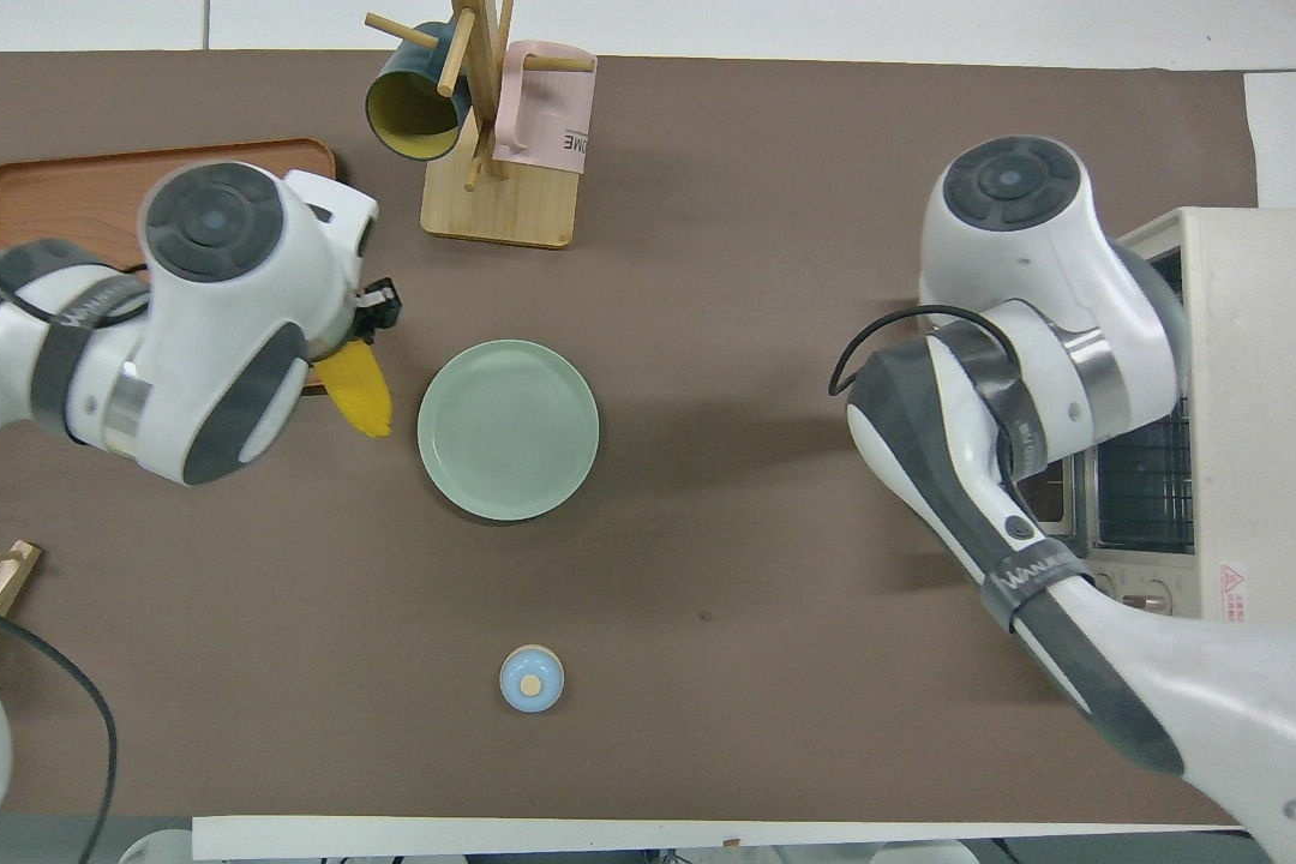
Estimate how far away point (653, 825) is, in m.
0.81
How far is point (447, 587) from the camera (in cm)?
84.0
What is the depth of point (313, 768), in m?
0.82
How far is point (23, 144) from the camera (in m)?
0.88
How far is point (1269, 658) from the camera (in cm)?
34.6
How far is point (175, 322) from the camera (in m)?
0.42
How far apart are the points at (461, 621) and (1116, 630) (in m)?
0.59
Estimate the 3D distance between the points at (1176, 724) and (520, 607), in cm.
57.3
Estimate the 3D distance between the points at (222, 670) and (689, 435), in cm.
52.8
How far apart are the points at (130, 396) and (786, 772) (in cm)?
69.5
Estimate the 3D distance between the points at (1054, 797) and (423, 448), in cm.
72.1
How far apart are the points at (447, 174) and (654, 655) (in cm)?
54.6
